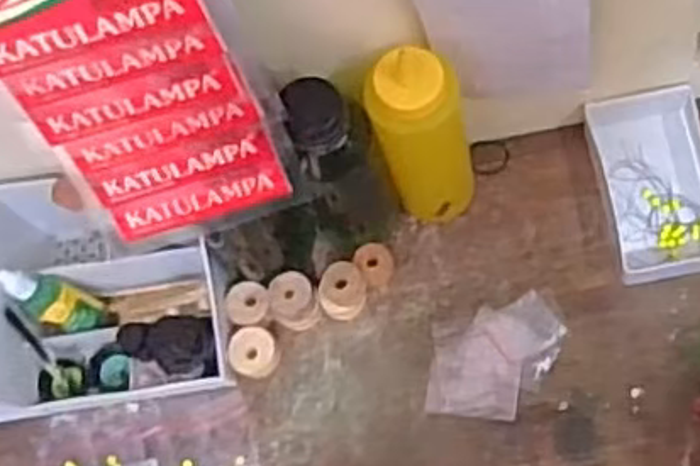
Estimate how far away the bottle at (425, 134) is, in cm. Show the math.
Edges: (402, 45), (435, 224)
Actual span ~ 12.3 cm
Span in pixels = sqrt((435 - 402)**2 + (224 - 45)**2) = 182 px
Focal length ~ 970 px
Distance from the camera = focal length * actual span / span in pixels = 970 * 12.3 / 182 = 65.6 cm
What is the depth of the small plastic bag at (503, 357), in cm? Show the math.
Edges: (433, 356), (559, 355)
Actual span ~ 9.2 cm
Span in pixels = sqrt((559 - 433)**2 + (356 - 355)**2) = 126 px
Distance from the camera = focal length * actual span / span in pixels = 970 * 9.2 / 126 = 70.8 cm
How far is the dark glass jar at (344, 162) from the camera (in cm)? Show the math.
Edges: (308, 76), (366, 242)
Actual span ~ 11.9 cm
Span in pixels = sqrt((366 - 308)**2 + (242 - 76)**2) = 176 px
Distance from the camera = focal length * actual span / span in pixels = 970 * 11.9 / 176 = 65.6 cm
